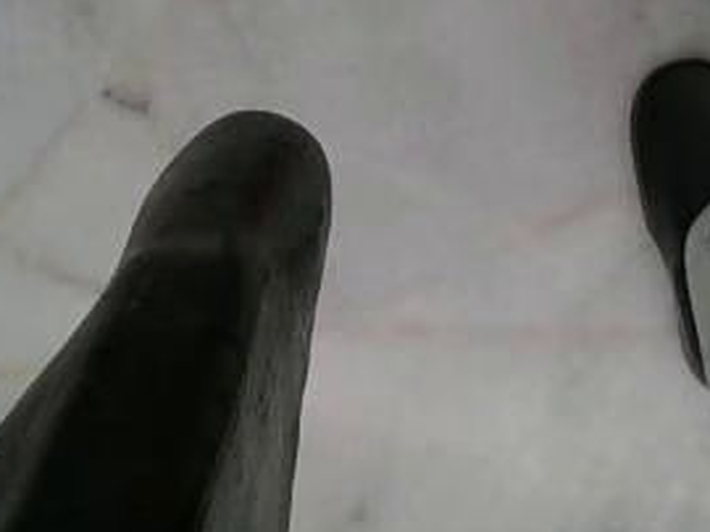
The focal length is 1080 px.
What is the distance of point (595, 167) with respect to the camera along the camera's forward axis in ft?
2.10

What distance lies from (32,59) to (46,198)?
0.09m

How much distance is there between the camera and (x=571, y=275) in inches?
25.97

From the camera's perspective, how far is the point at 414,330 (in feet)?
2.27

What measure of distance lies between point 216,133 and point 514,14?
1.809 ft

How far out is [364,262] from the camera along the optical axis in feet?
2.26

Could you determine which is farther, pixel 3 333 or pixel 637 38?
pixel 3 333

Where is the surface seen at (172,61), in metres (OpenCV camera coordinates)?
(-0.116, -0.130, 0.684)

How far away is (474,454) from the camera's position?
701 mm

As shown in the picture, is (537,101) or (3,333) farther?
(3,333)

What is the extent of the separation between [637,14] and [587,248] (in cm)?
14.6

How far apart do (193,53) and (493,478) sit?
0.33 meters

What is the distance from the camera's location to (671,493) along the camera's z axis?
677mm

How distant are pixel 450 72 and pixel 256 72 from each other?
0.12 m

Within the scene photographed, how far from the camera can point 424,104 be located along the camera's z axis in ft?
2.15

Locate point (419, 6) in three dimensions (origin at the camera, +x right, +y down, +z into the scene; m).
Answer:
(0.038, -0.159, 0.641)

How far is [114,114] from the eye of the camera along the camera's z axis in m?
0.70

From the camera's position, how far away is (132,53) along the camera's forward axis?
688 mm

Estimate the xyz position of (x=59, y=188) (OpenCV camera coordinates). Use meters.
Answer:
(-0.192, -0.053, 0.721)

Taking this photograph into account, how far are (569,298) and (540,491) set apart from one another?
12.7 cm
